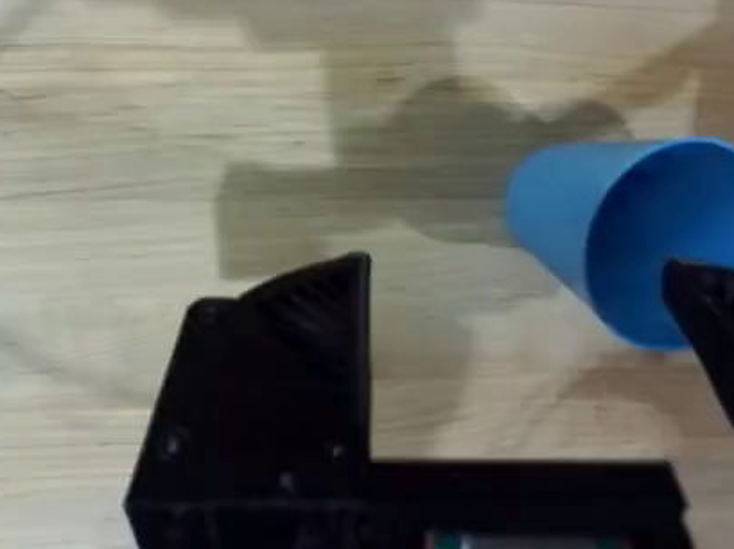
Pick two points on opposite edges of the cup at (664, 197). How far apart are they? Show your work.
True size ≈ 7.0 cm
Edges: (576, 294), (717, 140)
Size in pixels = √((717 − 576)² + (294 − 140)²) = 209 px
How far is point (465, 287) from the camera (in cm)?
32.5
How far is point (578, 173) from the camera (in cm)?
24.4
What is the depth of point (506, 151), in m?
0.31
